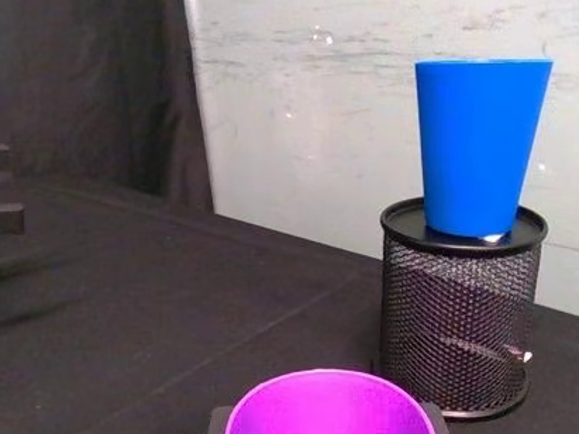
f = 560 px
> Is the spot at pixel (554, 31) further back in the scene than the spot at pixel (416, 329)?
yes
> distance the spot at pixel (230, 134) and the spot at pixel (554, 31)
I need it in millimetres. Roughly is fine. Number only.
577
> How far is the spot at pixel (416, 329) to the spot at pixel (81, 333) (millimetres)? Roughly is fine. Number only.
235
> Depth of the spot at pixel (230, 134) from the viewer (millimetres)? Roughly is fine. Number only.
1025
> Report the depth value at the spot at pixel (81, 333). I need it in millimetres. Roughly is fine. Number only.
382
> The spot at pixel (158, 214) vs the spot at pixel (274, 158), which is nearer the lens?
spot at pixel (158, 214)
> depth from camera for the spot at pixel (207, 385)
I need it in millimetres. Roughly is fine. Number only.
319
